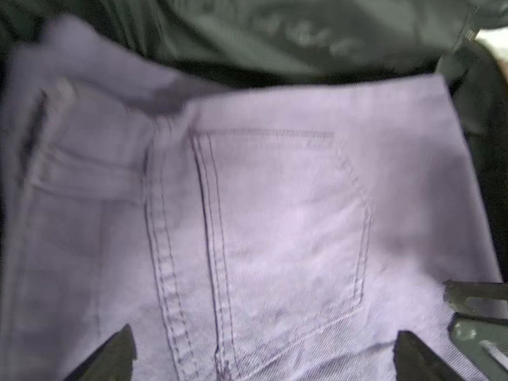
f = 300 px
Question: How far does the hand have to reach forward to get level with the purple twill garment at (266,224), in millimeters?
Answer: 88 millimeters

